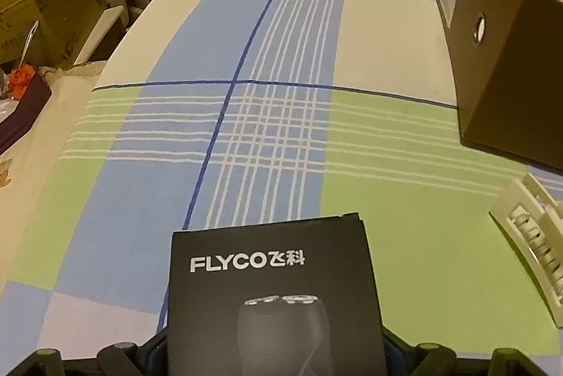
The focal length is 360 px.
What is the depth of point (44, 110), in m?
0.677
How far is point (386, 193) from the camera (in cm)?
20.0
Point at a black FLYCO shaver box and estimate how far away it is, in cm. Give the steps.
Pixel: (276, 325)
Edges: (168, 337), (380, 315)
Apparent size = √((380 − 168)² + (337 − 315)²) = 213 px
Actual size ≈ 7.6 cm
Distance = focal length × actual size / apparent size = 360 × 7.6 / 213 = 12.8 cm
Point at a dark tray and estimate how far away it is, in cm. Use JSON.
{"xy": [18, 123], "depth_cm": 63.0}
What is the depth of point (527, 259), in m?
0.170
